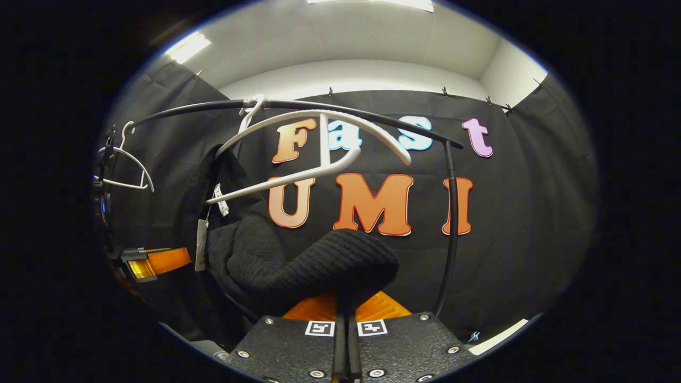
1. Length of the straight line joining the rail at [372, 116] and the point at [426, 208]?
592 mm.
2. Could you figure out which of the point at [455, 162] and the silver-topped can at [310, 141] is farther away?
Not found.
